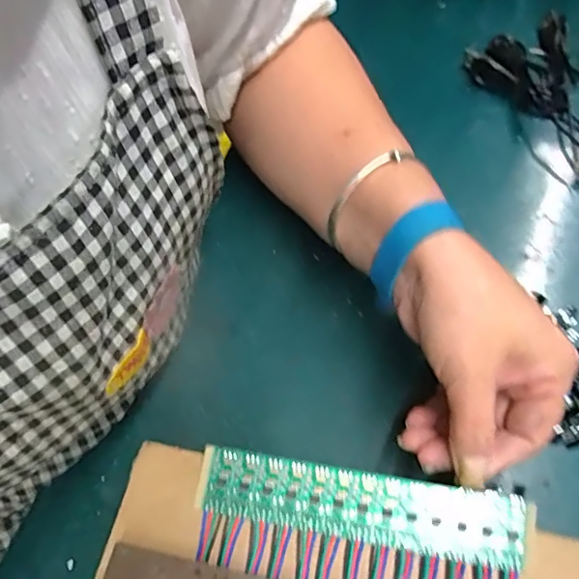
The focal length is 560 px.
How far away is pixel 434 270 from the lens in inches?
10.62

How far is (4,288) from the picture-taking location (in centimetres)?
20.9

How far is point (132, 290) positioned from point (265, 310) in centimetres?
12.1

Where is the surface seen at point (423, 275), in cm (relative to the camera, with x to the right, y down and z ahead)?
(6.5, -0.6, 27.3)

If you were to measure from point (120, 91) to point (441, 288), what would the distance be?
161mm

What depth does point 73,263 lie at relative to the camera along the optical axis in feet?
0.735

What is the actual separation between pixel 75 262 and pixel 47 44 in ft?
0.249

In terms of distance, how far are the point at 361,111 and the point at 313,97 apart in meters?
0.031

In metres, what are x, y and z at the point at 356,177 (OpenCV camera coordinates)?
(0.037, -0.059, 0.318)

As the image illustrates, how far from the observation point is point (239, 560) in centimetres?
25.4

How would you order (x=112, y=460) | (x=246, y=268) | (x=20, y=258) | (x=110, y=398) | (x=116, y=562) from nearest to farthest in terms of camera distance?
(x=20, y=258) → (x=116, y=562) → (x=110, y=398) → (x=112, y=460) → (x=246, y=268)

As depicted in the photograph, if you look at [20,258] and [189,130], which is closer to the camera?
[20,258]

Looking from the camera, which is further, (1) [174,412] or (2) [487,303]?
(1) [174,412]

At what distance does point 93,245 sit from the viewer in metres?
0.228

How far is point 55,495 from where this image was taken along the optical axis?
0.309m

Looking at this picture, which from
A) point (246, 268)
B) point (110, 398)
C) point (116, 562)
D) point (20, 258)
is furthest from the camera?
point (246, 268)

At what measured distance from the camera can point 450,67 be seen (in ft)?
1.560

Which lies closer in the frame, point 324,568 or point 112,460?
point 324,568

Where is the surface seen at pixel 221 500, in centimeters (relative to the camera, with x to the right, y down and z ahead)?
(-3.4, 10.6, 26.8)

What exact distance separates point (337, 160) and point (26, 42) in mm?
170

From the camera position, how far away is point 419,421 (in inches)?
11.37

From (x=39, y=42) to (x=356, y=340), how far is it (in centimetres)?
22.7

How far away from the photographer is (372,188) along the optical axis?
311 millimetres
